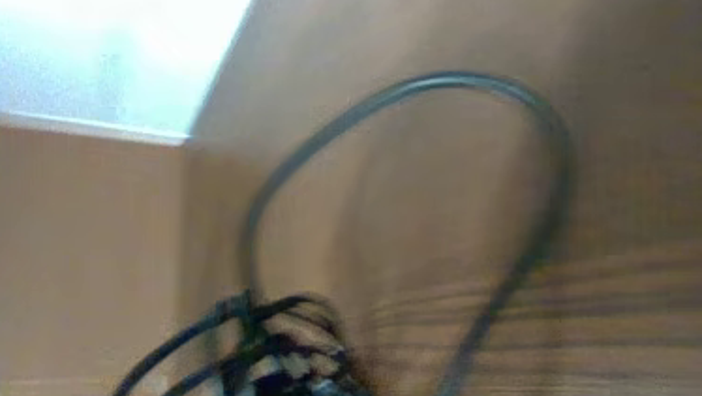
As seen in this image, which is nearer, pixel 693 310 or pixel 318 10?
pixel 693 310

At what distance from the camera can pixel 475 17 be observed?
10.38 inches

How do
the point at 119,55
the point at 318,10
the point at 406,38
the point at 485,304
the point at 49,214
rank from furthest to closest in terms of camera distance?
the point at 49,214 → the point at 119,55 → the point at 318,10 → the point at 406,38 → the point at 485,304

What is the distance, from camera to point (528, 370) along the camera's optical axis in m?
0.206

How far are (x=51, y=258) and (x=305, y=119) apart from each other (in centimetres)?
69.5

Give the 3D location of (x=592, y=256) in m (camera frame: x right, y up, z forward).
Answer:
(0.076, -0.018, 0.184)

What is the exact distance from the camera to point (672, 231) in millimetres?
157

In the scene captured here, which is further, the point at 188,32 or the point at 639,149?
the point at 188,32

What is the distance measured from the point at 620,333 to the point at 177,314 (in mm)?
897

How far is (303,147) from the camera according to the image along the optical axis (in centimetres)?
47.3

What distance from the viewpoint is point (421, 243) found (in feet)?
0.942

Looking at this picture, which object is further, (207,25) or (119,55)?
(119,55)

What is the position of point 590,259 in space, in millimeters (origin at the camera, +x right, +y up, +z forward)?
(76, -20, 185)

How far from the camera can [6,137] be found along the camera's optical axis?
1.027 metres

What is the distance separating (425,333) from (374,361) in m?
0.058

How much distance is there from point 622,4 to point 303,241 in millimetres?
305

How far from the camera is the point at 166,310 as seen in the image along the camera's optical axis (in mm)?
1041

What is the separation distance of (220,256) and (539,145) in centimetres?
55.7

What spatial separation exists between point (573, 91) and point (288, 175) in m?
0.328

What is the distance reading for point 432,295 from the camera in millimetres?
272

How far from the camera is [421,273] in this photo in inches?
11.18

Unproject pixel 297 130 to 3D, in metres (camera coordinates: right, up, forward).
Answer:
(-0.040, 0.053, 0.493)

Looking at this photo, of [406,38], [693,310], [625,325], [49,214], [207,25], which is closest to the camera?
[693,310]
